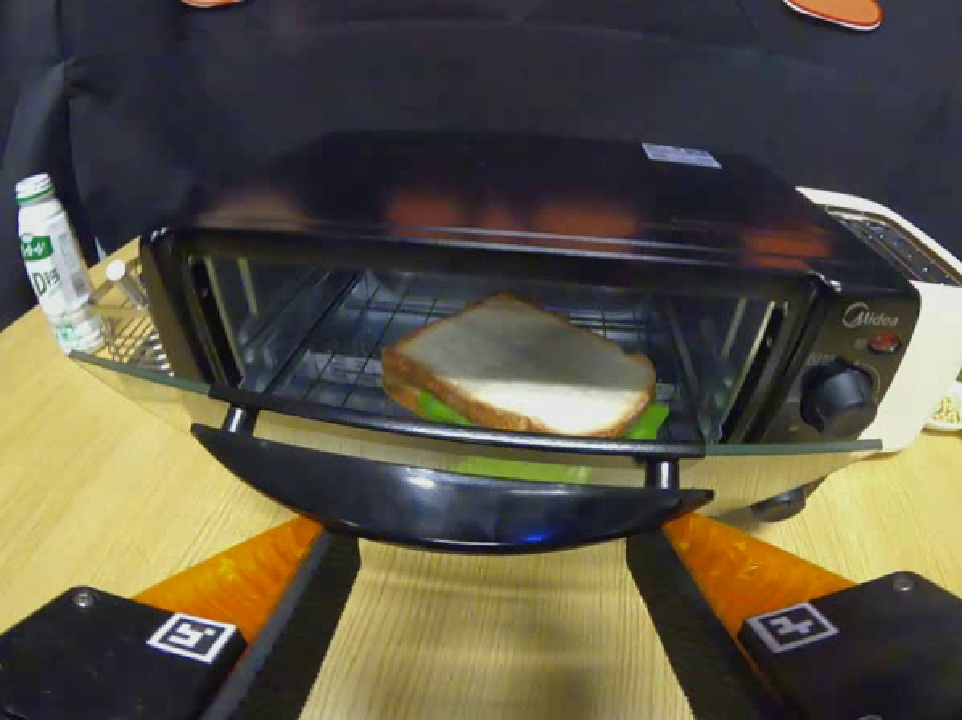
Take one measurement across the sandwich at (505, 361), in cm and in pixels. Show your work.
Physical size ≈ 11.5 cm
Edges: (395, 342), (653, 388)
Size in pixels = √((653 - 395)² + (388 - 342)²) = 262 px
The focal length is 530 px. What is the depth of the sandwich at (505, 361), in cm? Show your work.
Distance from the camera = focal length · physical size / size in pixels = 530 · 11.5 / 262 = 23.3 cm
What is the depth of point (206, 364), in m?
0.209
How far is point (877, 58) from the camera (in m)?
0.453
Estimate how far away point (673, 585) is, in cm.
9.5
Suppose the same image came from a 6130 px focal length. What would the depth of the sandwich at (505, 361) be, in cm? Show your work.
Distance from the camera = focal length · physical size / size in pixels = 6130 · 11.5 / 262 = 269.1 cm
